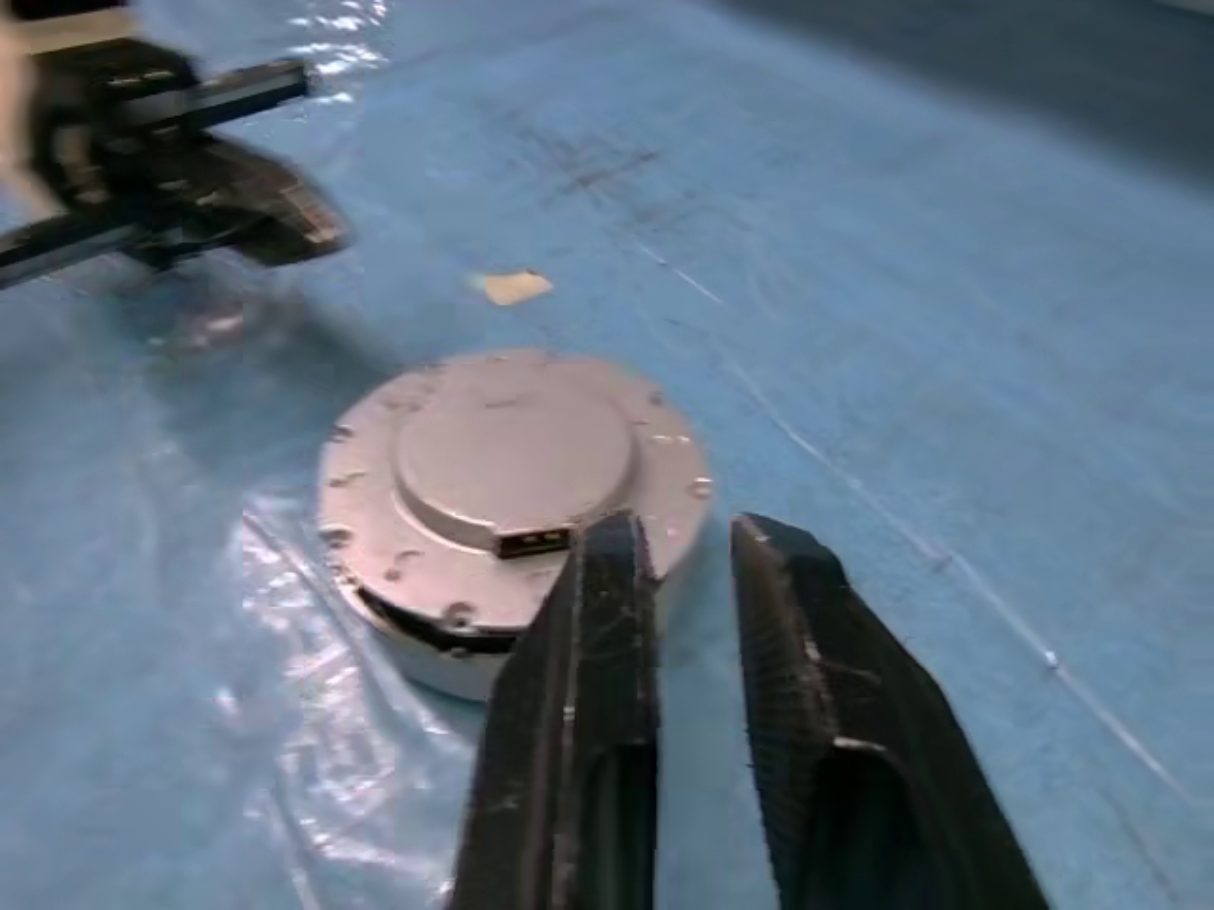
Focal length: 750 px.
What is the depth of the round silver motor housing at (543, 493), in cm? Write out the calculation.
Physical size ≈ 9.1 cm
Opposite edges: (337, 583), (689, 430)
Apparent size = √((689 - 337)² + (583 - 430)²) = 384 px
Distance from the camera = focal length × physical size / apparent size = 750 × 9.1 / 384 = 17.8 cm
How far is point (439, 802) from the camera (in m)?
0.175
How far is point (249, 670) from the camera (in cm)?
19.9
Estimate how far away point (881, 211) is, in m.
0.329
